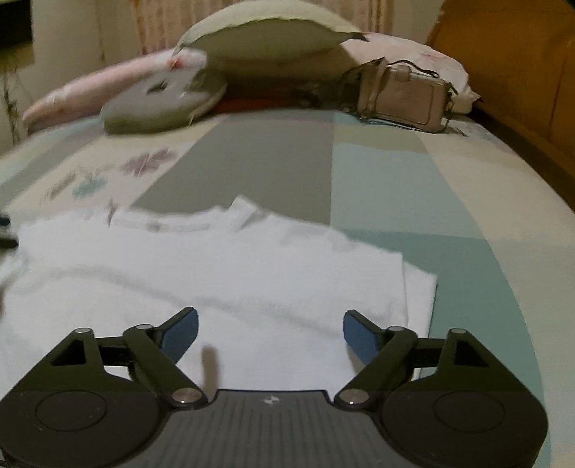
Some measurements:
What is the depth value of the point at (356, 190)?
32.5 cm
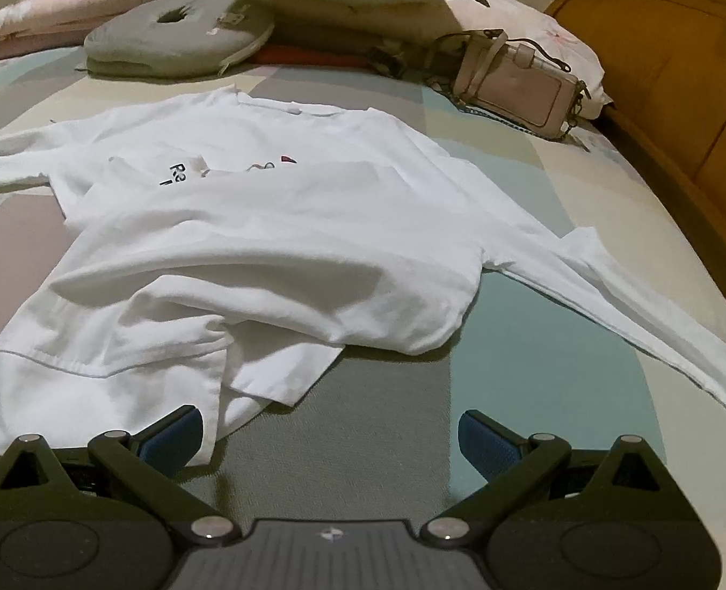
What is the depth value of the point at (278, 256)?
19.2 cm
